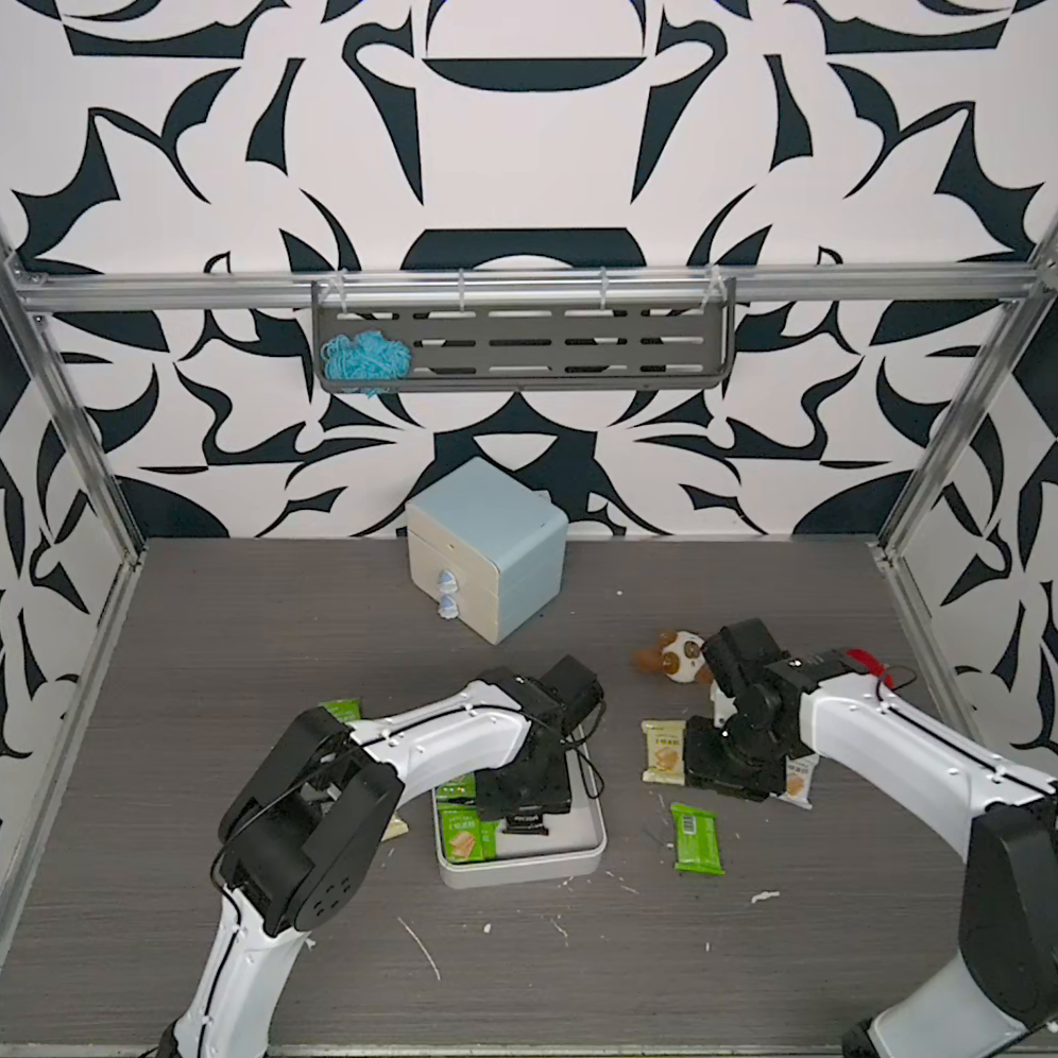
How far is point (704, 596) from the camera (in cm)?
116.2
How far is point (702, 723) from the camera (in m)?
0.830
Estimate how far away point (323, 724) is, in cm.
56.3
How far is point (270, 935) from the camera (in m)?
0.543
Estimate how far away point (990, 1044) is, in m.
0.547
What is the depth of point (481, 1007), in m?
0.816
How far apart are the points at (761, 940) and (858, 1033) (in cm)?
19.0
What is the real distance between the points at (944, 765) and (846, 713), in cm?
8.5
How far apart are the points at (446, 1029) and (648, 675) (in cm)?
50.1
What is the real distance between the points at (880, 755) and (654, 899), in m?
0.391
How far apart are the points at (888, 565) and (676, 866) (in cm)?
64.2
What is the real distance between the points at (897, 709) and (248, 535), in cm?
96.5
